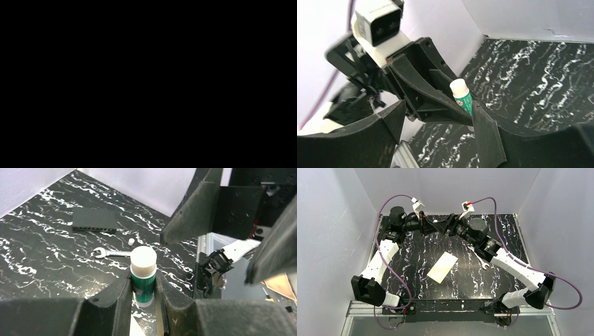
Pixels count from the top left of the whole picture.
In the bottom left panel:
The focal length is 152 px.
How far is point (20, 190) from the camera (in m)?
0.52
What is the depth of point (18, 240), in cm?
45.9
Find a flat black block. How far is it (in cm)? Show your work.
Pixel: (94, 220)
Edge pixels: (72, 218), (115, 221)
Size in the image = √((115 - 72)² + (221 - 218)²) = 43 px
True size ≈ 15.6 cm
Distance from the camera = focal length · true size / size in the image = 152 · 15.6 / 43 = 55.1 cm
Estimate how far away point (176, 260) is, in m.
0.65
